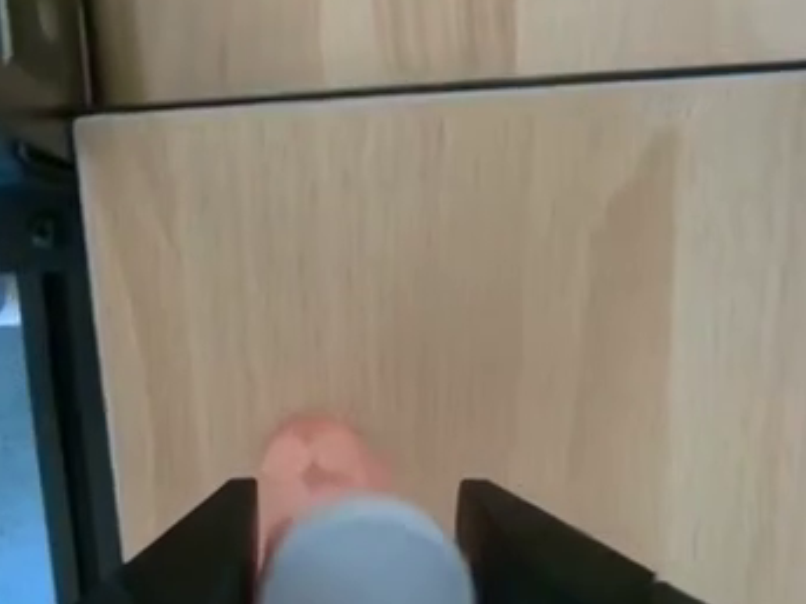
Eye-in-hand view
Input: What's the distance from the claw tips to the white cap at (369, 593)? Tell me briefly.
Output: roughly 0.023 m
